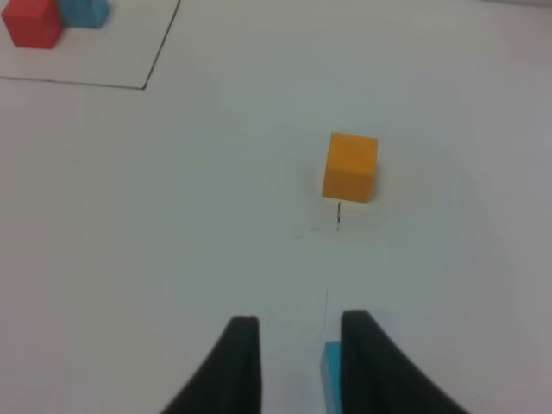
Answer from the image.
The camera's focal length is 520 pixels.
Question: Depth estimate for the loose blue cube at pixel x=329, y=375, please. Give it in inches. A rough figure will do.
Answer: That's 13 in.

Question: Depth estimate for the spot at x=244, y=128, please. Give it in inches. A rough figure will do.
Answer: That's 20 in.

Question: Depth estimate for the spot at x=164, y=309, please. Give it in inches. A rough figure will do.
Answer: That's 15 in.

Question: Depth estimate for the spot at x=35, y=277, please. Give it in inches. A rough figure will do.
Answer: That's 16 in.

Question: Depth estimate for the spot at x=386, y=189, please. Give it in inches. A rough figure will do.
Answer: That's 18 in.

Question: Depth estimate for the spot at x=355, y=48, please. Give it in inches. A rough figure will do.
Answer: That's 23 in.

